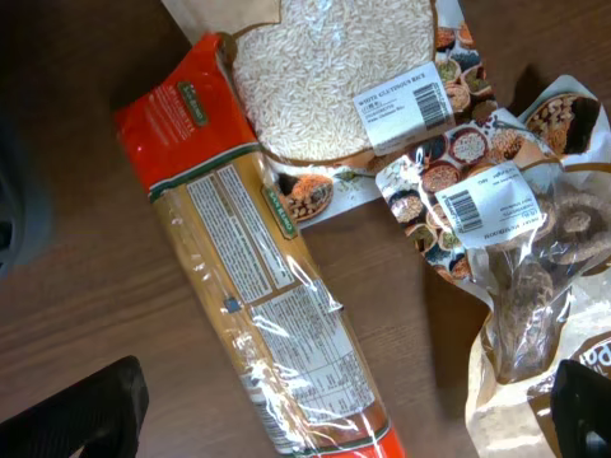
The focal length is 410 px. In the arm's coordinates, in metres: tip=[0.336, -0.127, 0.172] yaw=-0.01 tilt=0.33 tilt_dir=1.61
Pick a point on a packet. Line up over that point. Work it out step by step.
Packet: pixel (273, 311)
Where the gripper would land: (356, 252)
Gap right in the image ~ -0.048 m
Gap up in the image ~ -0.027 m
Image right, in the arm's axes = (cos(yaw), sin(yaw)) = (cos(-0.01), sin(-0.01)) = (1.000, -0.010)
Image up, in the arm's axes = (-sin(yaw), cos(yaw)) = (0.010, 1.000)
Move = gap right * image right + gap up * image up = -0.048 * (1.000, -0.010) + (-0.027) * (0.010, 1.000) = (-0.048, -0.027) m
Goal = tip + move = (0.336, -0.127) + (-0.048, -0.027) = (0.288, -0.154) m
Length of the move = sqrt((-0.048)**2 + (-0.027)**2) = 0.055 m
Lined up before moving (within 0.02 m)? 0.055 >= 0.02, so no
